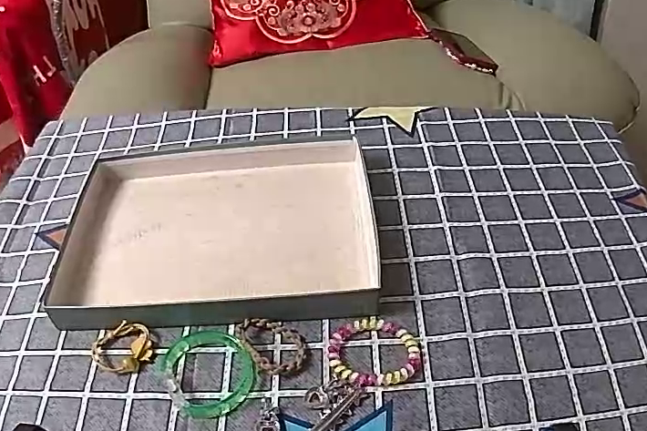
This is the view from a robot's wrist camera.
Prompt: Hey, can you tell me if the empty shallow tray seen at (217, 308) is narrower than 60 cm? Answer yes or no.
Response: Yes

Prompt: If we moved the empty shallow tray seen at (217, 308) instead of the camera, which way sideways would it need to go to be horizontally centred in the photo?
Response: right

